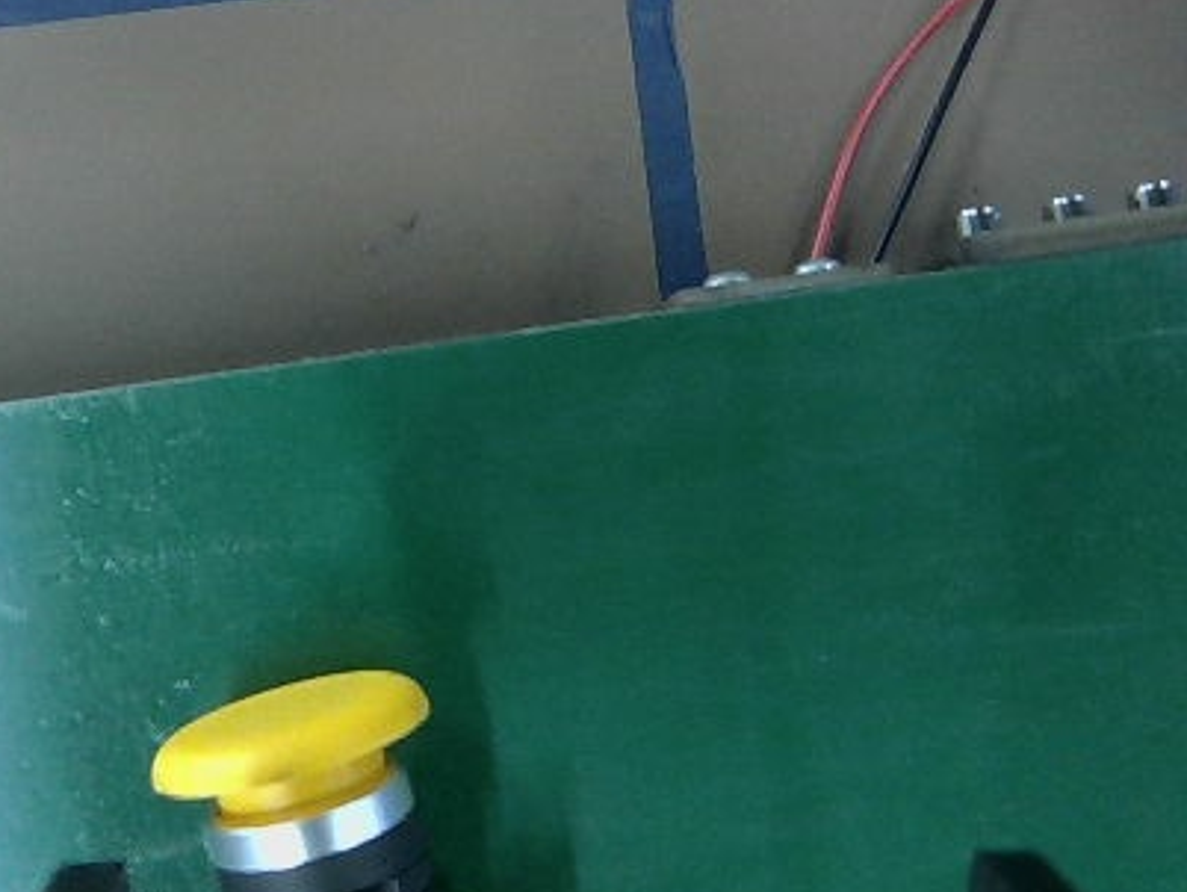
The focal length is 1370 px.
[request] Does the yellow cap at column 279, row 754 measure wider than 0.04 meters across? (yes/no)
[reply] No
